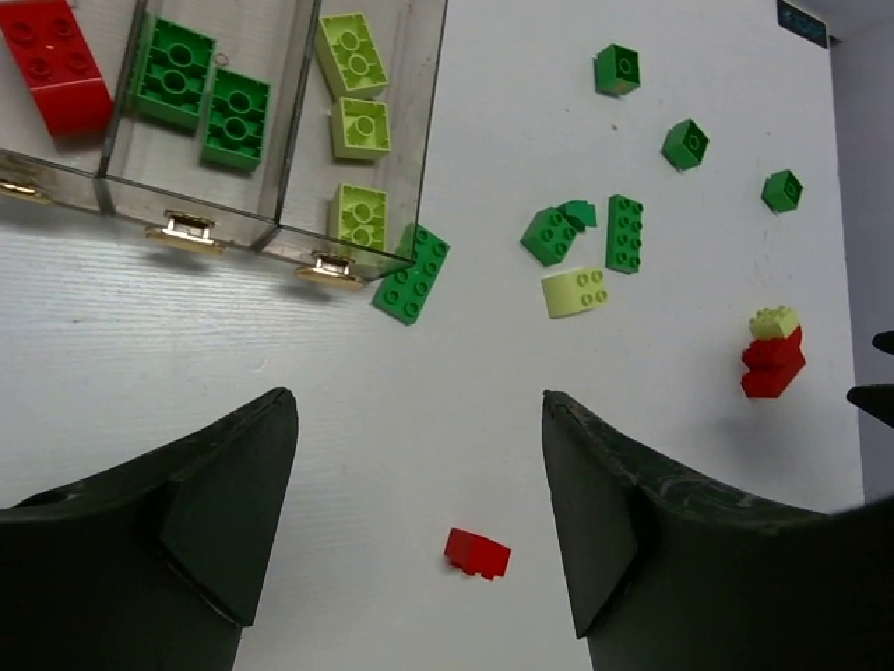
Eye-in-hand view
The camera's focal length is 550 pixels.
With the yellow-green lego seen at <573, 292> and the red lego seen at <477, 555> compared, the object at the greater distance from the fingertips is the yellow-green lego.
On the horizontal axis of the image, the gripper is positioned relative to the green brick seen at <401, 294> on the right.
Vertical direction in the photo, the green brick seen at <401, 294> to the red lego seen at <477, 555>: down.
